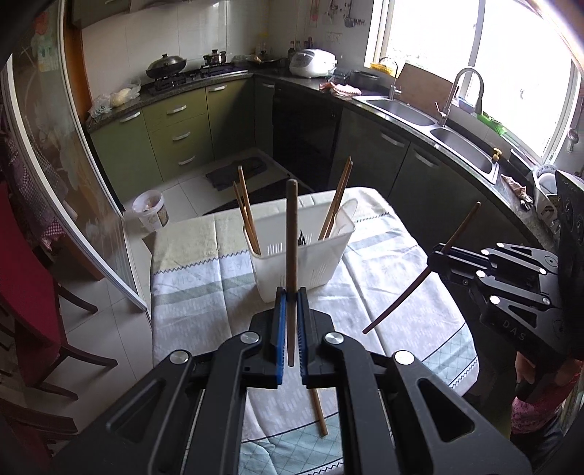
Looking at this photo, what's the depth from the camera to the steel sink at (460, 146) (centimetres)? About 87.8 centimetres.
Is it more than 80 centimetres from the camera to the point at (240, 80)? Yep.
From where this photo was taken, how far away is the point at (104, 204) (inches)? The camera is 41.2 inches from the point at (104, 204).
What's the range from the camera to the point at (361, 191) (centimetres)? Approximately 59.9 centimetres.
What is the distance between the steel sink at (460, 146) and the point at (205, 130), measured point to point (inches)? About 67.6 inches.
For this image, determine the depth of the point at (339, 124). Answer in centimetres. It's roughly 105.9 centimetres from the lens.
